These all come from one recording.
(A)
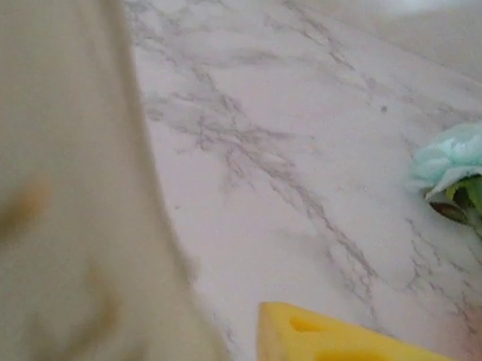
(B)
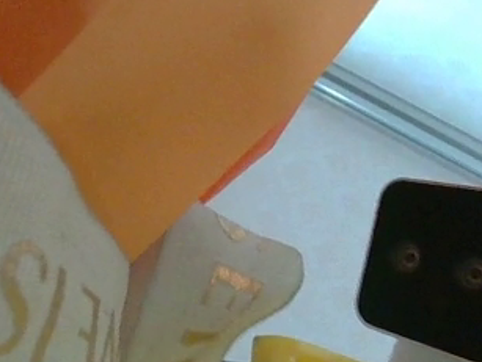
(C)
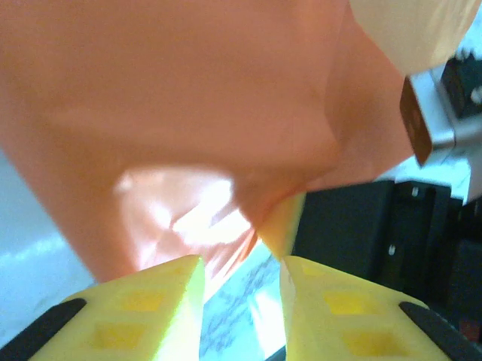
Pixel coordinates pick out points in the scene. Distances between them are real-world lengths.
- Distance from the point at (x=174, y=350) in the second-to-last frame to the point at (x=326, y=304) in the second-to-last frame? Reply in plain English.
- The estimated distance from the point at (x=174, y=350) in the second-to-last frame to the point at (x=326, y=304) in the second-to-last frame is 619 mm.
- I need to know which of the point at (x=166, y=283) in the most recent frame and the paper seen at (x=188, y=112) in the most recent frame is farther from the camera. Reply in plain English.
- Measured from the camera, the farther of the point at (x=166, y=283) in the most recent frame and the paper seen at (x=188, y=112) in the most recent frame is the paper seen at (x=188, y=112) in the most recent frame.
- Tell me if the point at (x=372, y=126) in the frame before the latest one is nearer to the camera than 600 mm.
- no
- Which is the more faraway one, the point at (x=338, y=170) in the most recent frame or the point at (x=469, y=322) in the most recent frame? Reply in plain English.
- Ranking the point at (x=338, y=170) in the most recent frame and the point at (x=469, y=322) in the most recent frame by depth, the farther comes out as the point at (x=338, y=170) in the most recent frame.
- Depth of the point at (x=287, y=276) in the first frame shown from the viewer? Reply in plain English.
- Along the camera's viewing axis, the point at (x=287, y=276) in the first frame shown is 307 mm out.
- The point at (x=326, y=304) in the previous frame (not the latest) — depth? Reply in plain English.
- In camera coordinates, the point at (x=326, y=304) in the previous frame (not the latest) has a depth of 690 mm.
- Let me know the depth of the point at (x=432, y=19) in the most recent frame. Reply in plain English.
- The point at (x=432, y=19) in the most recent frame sits 229 mm from the camera.
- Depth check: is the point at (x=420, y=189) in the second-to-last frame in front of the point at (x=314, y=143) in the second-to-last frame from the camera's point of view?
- yes
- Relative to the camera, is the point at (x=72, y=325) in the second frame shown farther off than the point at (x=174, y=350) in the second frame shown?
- no
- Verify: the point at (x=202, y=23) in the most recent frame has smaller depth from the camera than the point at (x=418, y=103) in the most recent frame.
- yes
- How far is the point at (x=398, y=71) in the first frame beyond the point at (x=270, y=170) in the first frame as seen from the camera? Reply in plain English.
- The depth gap between the point at (x=270, y=170) in the first frame and the farther point at (x=398, y=71) in the first frame is 82 mm.
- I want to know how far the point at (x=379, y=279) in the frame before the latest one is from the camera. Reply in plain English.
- The estimated depth of the point at (x=379, y=279) in the frame before the latest one from the camera is 172 mm.
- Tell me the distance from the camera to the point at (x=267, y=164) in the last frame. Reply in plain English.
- The point at (x=267, y=164) in the last frame has a depth from the camera of 155 mm.
